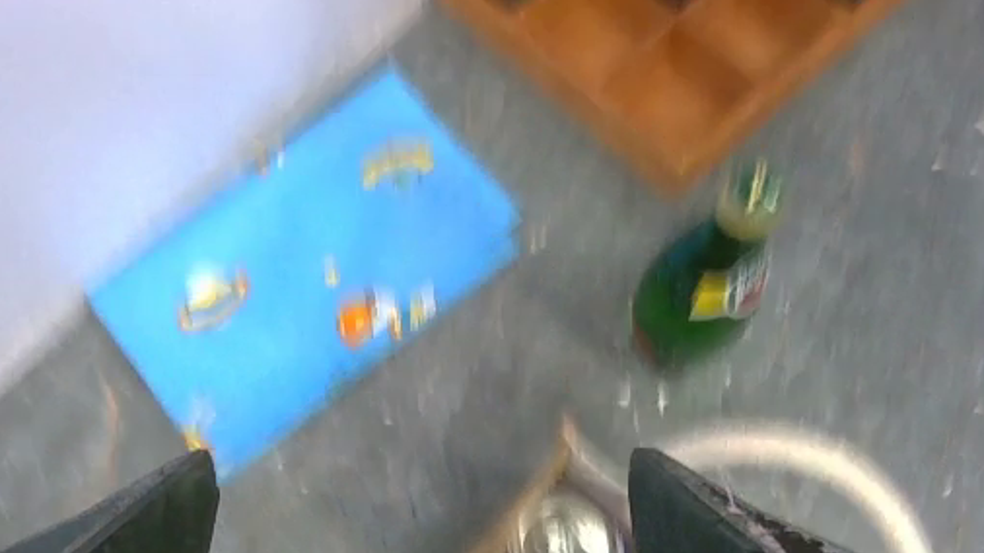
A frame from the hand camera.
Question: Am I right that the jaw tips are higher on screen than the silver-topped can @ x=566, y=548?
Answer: yes

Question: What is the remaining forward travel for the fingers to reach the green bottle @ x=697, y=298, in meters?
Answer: 0.200 m

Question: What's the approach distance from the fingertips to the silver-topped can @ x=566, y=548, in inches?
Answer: 3.3 in

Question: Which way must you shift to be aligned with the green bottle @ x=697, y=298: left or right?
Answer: right

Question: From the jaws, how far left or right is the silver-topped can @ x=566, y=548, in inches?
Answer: right by 2.7 in

